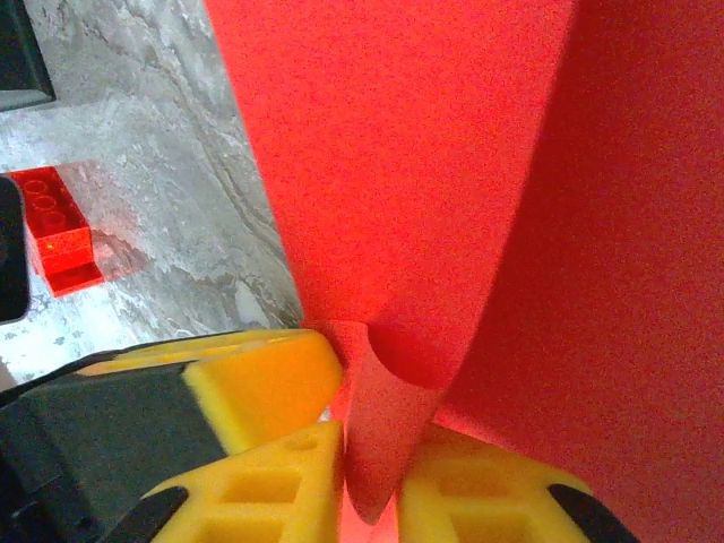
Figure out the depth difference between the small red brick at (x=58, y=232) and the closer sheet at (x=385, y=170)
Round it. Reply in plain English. Just about 20 centimeters.
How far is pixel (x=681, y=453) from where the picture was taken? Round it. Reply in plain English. The depth is 7 centimeters.
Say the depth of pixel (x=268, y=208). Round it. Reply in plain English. Estimated at 13 centimeters.
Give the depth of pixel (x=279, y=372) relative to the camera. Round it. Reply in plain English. Close to 11 centimeters.
